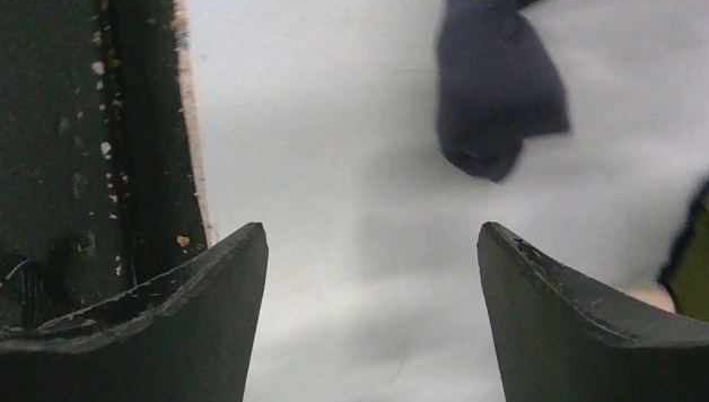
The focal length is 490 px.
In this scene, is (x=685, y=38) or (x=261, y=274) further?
(x=685, y=38)

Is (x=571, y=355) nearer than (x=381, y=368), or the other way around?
(x=571, y=355)

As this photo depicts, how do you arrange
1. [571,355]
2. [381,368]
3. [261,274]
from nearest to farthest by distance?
[571,355], [261,274], [381,368]

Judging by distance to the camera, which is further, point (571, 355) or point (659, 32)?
point (659, 32)

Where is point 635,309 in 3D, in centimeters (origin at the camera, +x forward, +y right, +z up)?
(8.1, 4.8, -1.9)

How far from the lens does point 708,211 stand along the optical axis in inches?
10.97

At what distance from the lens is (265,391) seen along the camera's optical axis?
0.222m

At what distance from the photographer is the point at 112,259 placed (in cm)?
19.9

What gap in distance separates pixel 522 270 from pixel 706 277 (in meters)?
0.223

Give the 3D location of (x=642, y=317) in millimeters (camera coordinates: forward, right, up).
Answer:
(76, 46, -19)

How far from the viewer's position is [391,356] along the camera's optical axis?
0.790 feet

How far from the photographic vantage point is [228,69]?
214 mm

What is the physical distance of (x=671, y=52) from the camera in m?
0.296

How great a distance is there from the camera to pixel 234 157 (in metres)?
0.215

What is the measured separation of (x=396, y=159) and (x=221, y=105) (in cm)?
8.6

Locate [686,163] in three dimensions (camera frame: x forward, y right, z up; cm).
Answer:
(30.2, 21.5, 2.4)

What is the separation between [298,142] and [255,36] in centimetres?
5.1

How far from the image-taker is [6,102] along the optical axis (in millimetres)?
186

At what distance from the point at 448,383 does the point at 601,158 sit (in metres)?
0.156

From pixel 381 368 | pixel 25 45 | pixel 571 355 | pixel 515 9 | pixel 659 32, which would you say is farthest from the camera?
pixel 659 32

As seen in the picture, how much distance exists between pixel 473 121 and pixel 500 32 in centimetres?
4.1

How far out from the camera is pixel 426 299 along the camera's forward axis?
0.246 meters

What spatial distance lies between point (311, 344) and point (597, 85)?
218 millimetres
